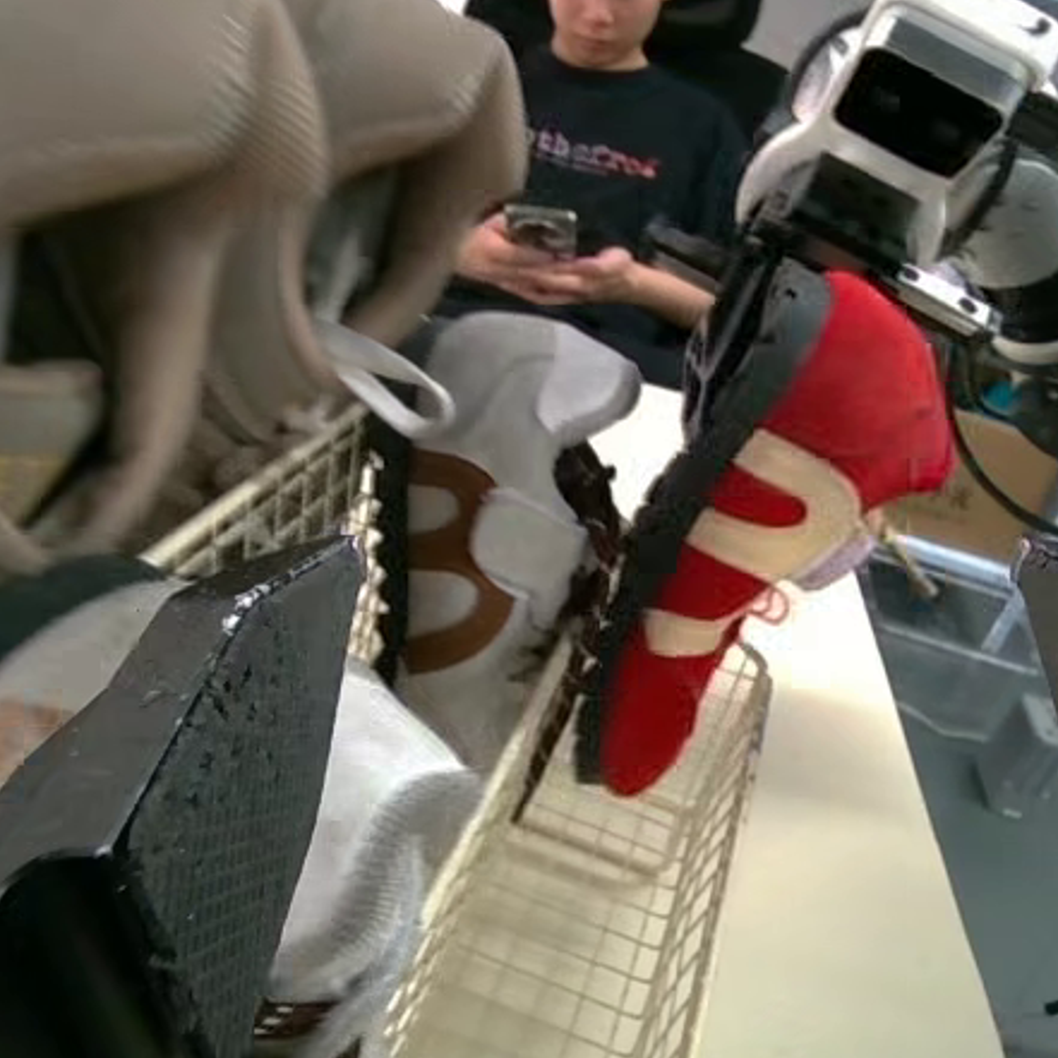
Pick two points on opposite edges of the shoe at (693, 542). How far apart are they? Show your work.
Physical size ≈ 12.7 cm
Endpoints: (572, 669), (907, 319)
Apparent size = √((907 - 572)² + (669 - 319)²) = 484 px
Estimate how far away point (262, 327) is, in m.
0.192
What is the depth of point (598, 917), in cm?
36.4
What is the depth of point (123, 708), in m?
0.065
